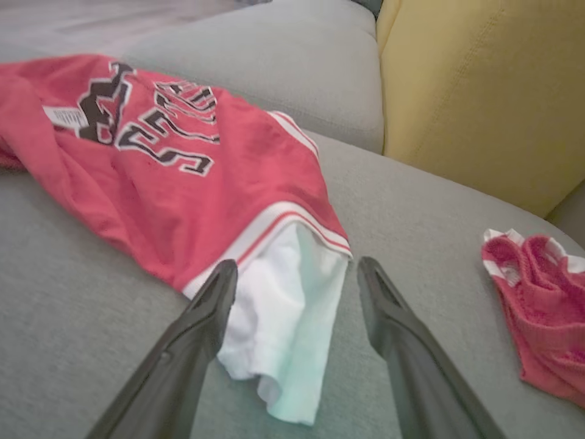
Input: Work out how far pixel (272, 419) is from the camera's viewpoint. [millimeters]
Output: About 146 mm from the camera.
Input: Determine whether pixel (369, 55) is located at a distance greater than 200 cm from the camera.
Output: No.
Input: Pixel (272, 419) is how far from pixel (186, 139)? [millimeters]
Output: Looks like 203 mm.
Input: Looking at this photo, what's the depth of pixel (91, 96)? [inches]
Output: 10.8 in from the camera.
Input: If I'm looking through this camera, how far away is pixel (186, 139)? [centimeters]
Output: The camera is 23.9 cm from pixel (186, 139).
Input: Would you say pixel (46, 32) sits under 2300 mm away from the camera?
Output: Yes.
